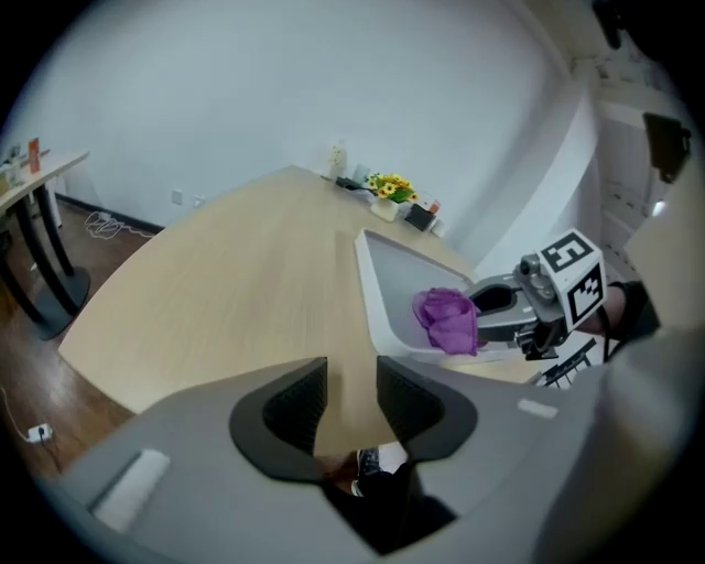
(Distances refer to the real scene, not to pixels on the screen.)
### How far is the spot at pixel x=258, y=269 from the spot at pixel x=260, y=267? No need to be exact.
5mm.

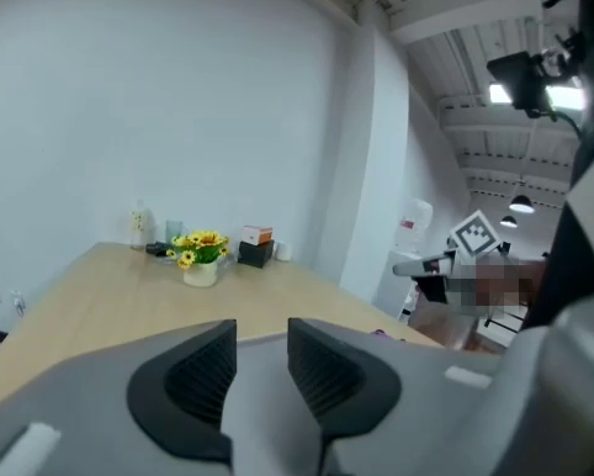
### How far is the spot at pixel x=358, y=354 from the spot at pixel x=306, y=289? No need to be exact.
647mm.

